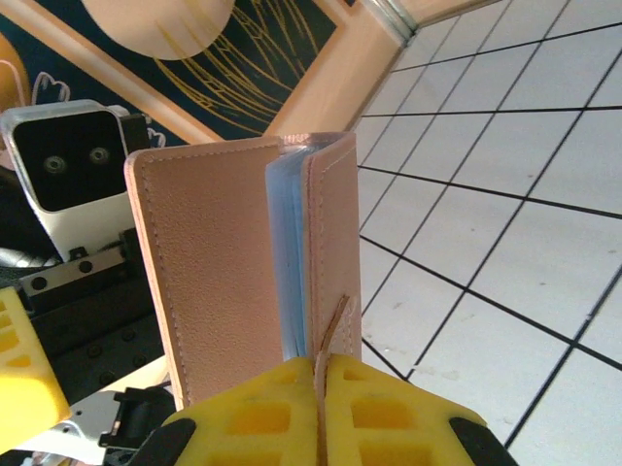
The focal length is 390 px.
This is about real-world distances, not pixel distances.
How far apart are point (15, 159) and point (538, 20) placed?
55.4 centimetres

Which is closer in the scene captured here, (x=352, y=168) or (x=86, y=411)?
(x=352, y=168)

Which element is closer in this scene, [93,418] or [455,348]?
[455,348]

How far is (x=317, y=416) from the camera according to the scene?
64 mm

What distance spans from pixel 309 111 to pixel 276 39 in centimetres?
14.1

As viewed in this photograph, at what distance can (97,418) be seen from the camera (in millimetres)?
407

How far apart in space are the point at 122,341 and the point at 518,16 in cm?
58.9

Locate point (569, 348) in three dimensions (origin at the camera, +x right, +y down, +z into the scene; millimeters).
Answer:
(179, 77, 263)

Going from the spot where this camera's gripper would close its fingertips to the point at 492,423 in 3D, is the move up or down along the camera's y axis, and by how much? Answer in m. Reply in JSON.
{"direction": "down", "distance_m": 0.101}

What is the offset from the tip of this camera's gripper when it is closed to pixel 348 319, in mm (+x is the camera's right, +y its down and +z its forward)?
(8, -12, 13)

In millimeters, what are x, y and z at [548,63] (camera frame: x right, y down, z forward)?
(259, -189, 414)

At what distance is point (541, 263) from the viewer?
0.309m

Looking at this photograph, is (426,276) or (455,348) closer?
(455,348)

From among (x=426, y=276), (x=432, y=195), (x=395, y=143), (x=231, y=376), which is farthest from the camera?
(x=395, y=143)

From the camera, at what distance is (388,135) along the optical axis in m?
0.597

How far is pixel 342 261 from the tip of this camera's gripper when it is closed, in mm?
30

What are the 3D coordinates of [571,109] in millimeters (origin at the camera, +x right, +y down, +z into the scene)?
(249, -122, 363)

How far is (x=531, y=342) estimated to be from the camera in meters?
0.284

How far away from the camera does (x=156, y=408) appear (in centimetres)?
44.2

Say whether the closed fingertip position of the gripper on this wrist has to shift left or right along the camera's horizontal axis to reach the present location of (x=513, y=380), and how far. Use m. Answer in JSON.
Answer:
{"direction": "right", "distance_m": 0.147}

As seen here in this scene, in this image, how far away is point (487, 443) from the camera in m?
0.055

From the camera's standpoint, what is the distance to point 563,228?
30.9cm

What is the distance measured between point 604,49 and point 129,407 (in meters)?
0.616

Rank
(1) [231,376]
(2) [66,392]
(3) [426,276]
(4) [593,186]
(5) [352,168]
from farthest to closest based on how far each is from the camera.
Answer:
1. (3) [426,276]
2. (4) [593,186]
3. (2) [66,392]
4. (1) [231,376]
5. (5) [352,168]

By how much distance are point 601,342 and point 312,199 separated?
26.9 cm

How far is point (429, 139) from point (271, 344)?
442 mm

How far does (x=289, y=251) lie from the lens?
0.287 ft
